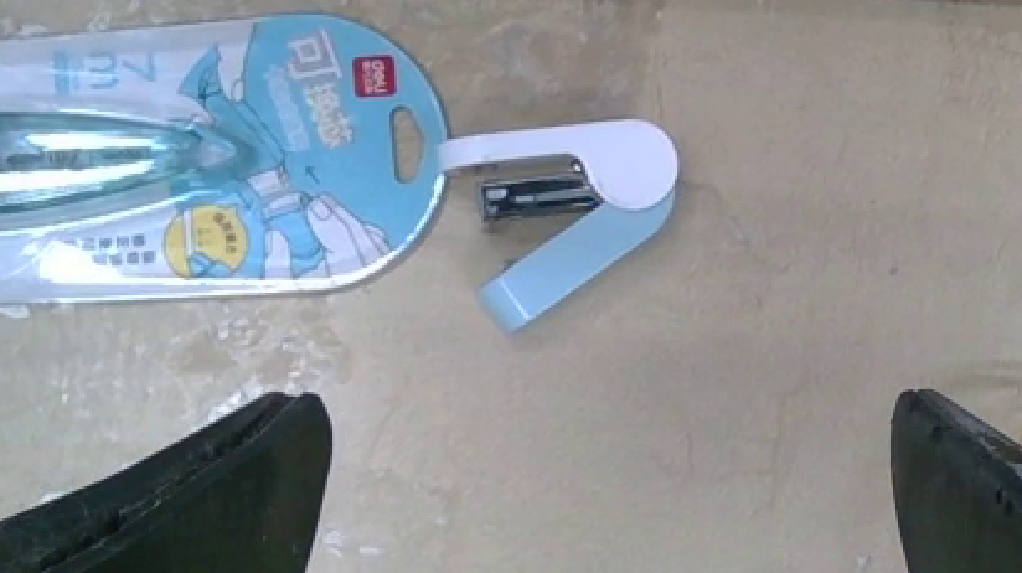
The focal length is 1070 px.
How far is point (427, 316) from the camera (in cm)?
31.0
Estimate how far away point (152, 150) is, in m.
0.292
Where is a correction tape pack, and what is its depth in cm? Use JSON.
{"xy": [202, 157], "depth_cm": 29.6}
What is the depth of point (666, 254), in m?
0.326
